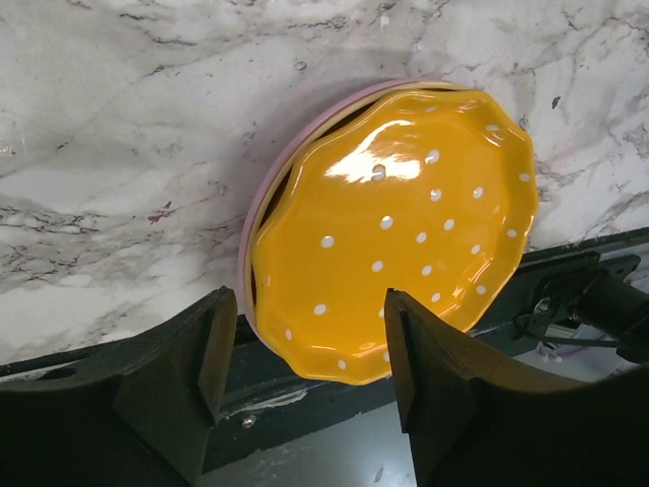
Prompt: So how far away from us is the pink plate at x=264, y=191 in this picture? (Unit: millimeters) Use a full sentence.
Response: The camera sees the pink plate at x=264, y=191 at a depth of 194 mm.

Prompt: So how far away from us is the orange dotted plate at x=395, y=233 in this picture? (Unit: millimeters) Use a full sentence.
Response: The camera sees the orange dotted plate at x=395, y=233 at a depth of 243 mm.

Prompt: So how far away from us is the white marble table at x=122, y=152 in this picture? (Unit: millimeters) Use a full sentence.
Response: The camera sees the white marble table at x=122, y=152 at a depth of 180 mm.

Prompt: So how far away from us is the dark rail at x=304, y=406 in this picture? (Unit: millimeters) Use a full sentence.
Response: The camera sees the dark rail at x=304, y=406 at a depth of 333 mm.

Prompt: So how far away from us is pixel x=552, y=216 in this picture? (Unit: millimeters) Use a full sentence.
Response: The camera sees pixel x=552, y=216 at a depth of 376 mm.

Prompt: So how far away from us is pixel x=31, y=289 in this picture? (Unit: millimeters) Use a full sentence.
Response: The camera sees pixel x=31, y=289 at a depth of 190 mm.

